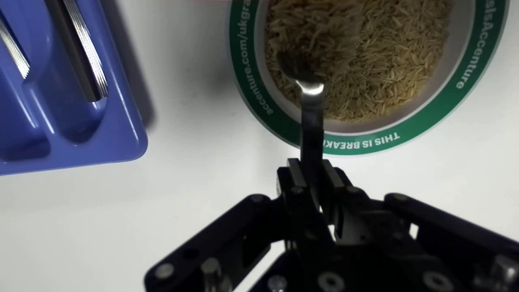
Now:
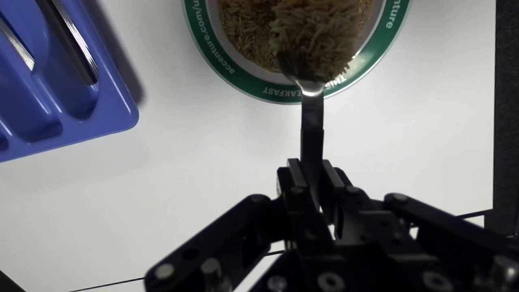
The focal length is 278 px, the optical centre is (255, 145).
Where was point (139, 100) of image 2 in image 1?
[149, 124]
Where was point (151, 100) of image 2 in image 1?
[160, 126]
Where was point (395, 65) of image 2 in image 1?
[443, 121]
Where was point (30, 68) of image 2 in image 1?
[23, 75]
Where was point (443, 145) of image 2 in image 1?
[481, 212]
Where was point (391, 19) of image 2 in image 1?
[464, 75]
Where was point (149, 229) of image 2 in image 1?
[132, 270]
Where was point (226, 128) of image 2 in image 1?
[243, 168]
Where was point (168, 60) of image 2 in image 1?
[189, 85]
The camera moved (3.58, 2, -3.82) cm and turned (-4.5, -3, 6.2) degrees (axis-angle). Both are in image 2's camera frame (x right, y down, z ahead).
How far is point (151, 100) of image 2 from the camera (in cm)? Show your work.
In image 1: (160, 126)
Lens distortion: small
Without the rotation = (160, 126) rotated by (4.5, 3, -6.2) degrees = (173, 114)
Parallax in x = 173 - 151 = 22 px
Pixels from centre = 173 - 255 = -82 px
Depth = (focal length · move right - pixels from centre · move ahead) / parallax = (278 · 3.58 - (-82) · (-3.82)) / 22 = (995.24 - 313.24) / 22 = 682 / 22 = 31.0 cm
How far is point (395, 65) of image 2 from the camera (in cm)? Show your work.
In image 1: (443, 121)
Lens distortion: small
Without the rotation = (443, 121) rotated by (4.5, 3, -6.2) degrees = (463, 75)
Parallax in x = 463 - 395 = 68 px
Pixels from centre = 463 - 255 = 208 px
Depth = (focal length · move right - pixels from centre · move ahead) / parallax = (278 · 3.58 - 208 · (-3.82)) / 68 = (995.24 - (-794.56)) / 68 = 1789.8 / 68 = 26.3 cm
